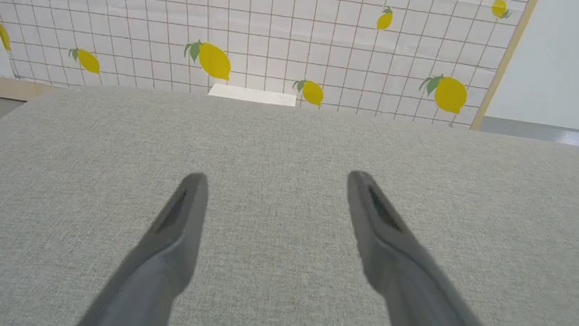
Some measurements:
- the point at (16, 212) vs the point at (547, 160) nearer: the point at (16, 212)
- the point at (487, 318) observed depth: 22 centimeters
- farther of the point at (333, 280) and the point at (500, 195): the point at (500, 195)
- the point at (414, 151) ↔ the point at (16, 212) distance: 34 centimeters
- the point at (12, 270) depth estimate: 20 centimeters
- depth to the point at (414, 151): 37 centimeters
